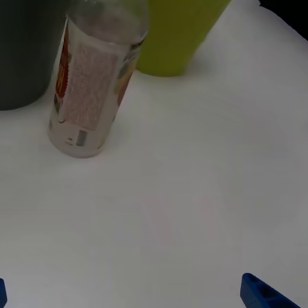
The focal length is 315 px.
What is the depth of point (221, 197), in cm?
37.7
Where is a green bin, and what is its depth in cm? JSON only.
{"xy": [187, 5], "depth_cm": 38.8}
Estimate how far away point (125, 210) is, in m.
0.33
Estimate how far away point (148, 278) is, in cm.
29.3
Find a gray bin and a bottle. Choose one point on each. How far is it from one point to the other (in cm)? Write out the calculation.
Gray bin: at (3, 21), depth: about 26.4 cm
Bottle: at (96, 77), depth: about 26.9 cm
Gap in the image plane: about 9.1 cm
Depth gap = 26.9 - 26.4 = 0.5 cm
Distance = sqrt(gap in the image plane^2 + depth gap^2) = sqrt(9.1^2 + 0.5^2) = 9.1 cm
